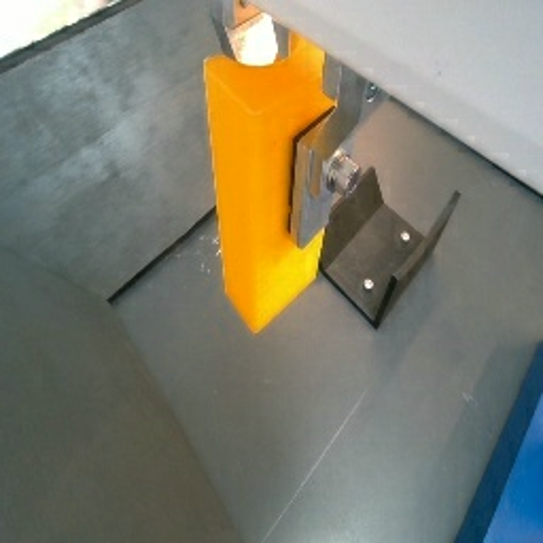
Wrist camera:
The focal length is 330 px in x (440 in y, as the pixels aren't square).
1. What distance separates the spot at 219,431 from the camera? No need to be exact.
I'd estimate 322 mm.
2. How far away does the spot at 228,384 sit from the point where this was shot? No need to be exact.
Its depth is about 342 mm.
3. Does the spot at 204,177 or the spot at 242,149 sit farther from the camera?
That's the spot at 204,177.
